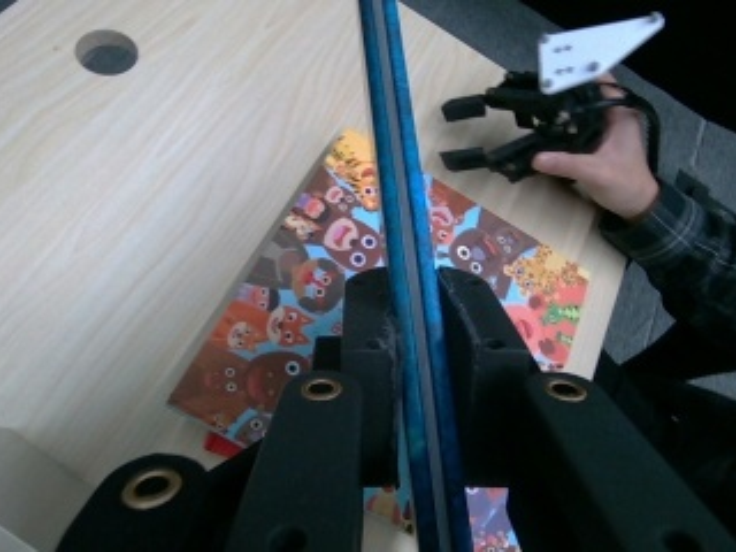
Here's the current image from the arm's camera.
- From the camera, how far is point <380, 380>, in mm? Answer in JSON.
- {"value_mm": 79}
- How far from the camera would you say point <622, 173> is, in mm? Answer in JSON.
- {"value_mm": 434}
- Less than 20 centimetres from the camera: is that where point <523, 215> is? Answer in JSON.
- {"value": false}
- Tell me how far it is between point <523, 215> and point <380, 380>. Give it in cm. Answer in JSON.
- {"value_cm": 44.4}
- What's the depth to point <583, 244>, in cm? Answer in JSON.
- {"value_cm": 49.8}
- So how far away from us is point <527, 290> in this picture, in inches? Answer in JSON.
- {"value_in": 16.7}
